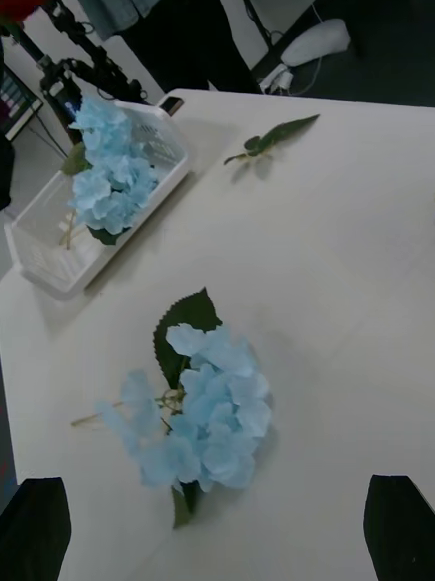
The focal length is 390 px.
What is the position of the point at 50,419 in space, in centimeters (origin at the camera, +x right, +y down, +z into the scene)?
(-24.9, 19.2, 57.4)

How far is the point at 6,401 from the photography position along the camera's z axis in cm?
67.5

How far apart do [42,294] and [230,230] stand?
475 millimetres

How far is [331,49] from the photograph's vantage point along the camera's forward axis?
2139mm

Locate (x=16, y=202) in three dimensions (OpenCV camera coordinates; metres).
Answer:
(-1.167, -0.511, 2.243)

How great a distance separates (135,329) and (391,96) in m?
1.69

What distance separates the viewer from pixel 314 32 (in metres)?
2.17

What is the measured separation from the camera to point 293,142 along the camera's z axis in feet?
1.95

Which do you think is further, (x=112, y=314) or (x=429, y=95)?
(x=429, y=95)

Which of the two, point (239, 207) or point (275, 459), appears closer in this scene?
point (275, 459)

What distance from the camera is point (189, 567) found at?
0.34 meters

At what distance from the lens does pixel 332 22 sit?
83.48 inches

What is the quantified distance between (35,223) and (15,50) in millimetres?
1633

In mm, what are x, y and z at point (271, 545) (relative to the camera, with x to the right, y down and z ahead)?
(44, 207, 314)

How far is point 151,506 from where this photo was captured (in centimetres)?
39.7

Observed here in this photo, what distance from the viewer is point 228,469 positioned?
341mm

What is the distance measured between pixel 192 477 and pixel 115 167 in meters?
0.53

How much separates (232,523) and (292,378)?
140mm

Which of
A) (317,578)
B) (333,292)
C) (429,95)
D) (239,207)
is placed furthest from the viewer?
(429,95)

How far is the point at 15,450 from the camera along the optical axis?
1.914 ft

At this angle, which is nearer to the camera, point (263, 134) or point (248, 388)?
point (248, 388)

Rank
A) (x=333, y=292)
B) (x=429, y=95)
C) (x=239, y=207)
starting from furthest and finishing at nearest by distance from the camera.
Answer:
1. (x=429, y=95)
2. (x=239, y=207)
3. (x=333, y=292)

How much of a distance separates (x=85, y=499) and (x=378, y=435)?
34.1 centimetres
